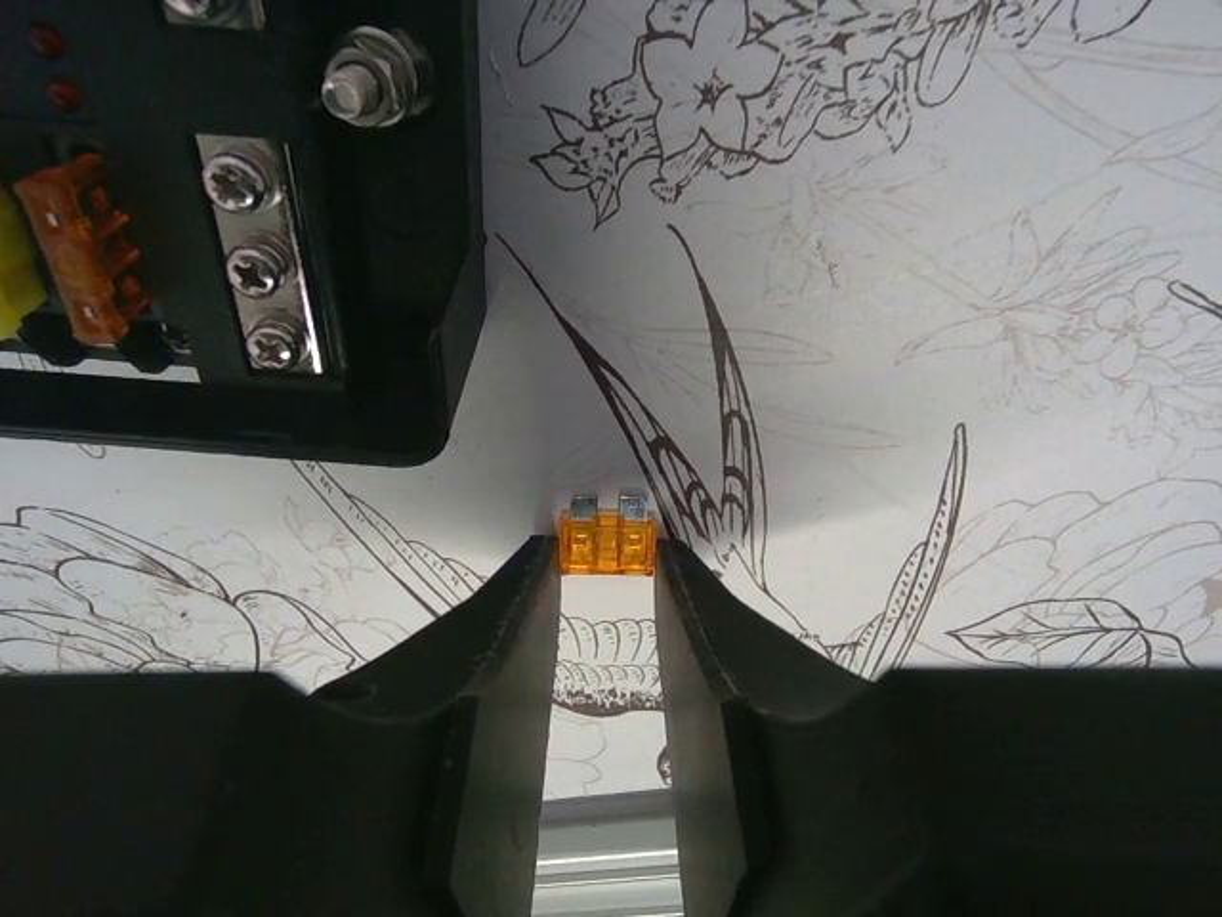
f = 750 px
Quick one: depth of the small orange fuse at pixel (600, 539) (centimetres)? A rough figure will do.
Roughly 15 cm.
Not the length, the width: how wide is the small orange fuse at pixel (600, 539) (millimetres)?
About 13 mm across.
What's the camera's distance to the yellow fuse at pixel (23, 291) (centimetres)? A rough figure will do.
9 cm, roughly.
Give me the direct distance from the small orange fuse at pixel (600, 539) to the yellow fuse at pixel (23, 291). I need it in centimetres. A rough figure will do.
10 cm
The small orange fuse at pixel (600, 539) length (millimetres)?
Looks like 19 mm.
